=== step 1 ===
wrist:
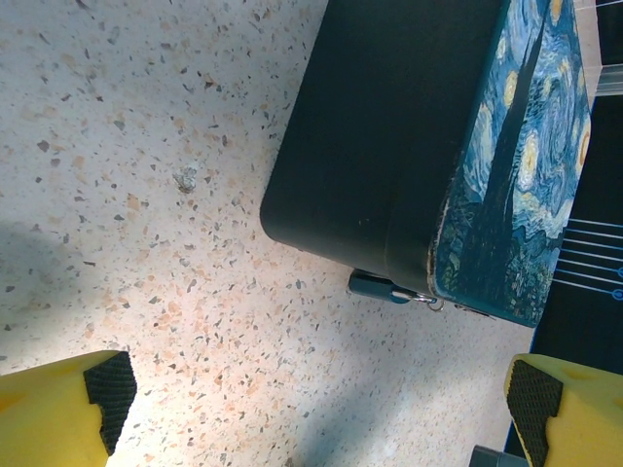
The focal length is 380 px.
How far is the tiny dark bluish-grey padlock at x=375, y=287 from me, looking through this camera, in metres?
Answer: Depth: 0.192 m.
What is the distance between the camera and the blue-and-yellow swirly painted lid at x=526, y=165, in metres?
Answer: Looks like 0.143 m.
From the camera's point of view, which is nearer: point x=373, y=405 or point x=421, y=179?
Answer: It's point x=421, y=179.
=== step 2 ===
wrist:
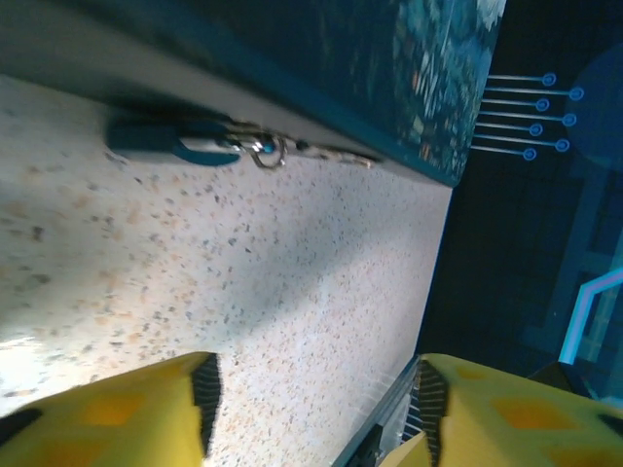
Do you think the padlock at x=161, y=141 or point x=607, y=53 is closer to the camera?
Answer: Closer: the padlock at x=161, y=141
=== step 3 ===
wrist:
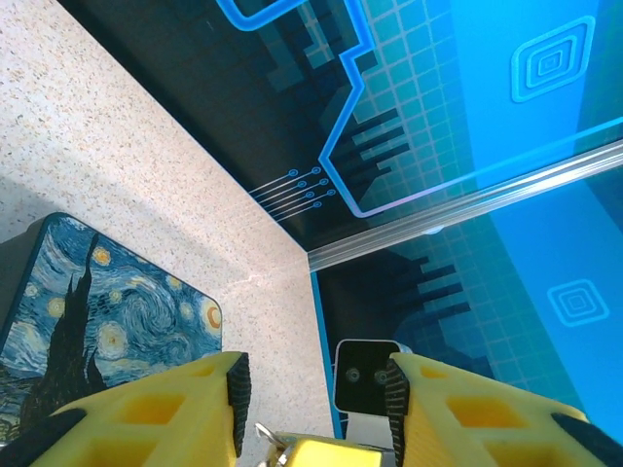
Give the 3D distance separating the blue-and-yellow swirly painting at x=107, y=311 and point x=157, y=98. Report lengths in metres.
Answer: About 0.391 m apart.
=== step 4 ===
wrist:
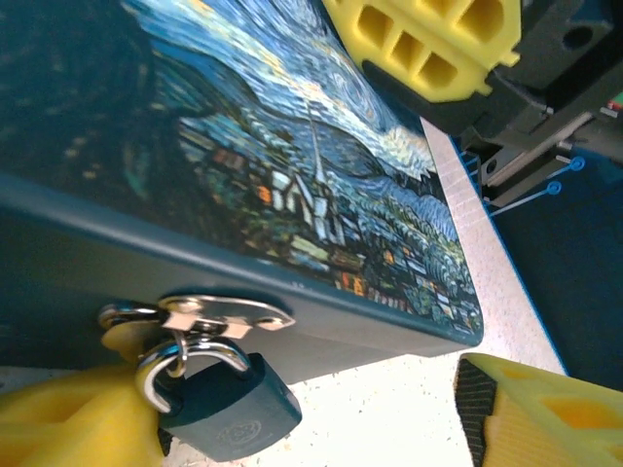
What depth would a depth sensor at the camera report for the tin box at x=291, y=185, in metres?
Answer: Close to 0.066 m.
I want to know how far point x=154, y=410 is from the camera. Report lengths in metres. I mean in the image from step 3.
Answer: Around 0.071 m.
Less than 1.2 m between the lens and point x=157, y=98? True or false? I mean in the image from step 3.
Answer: True
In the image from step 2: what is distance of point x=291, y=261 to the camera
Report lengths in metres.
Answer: Somewhere near 0.198 m.
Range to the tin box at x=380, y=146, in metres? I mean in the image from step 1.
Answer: 0.118 m from the camera.
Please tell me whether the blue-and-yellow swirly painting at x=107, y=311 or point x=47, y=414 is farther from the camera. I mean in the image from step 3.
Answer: The blue-and-yellow swirly painting at x=107, y=311 lies farther out.
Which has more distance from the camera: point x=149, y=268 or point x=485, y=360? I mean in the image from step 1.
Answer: My answer is point x=485, y=360.
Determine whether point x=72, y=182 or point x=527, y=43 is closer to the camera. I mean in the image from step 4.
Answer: Point x=72, y=182 is closest.
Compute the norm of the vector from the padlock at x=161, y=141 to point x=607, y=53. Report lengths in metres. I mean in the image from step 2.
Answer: It's about 0.663 m.
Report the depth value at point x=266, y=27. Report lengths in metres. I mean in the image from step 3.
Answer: The camera is 0.484 m from point x=266, y=27.
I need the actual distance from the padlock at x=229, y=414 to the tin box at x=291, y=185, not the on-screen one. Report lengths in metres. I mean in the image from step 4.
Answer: Best guess: 0.047 m.
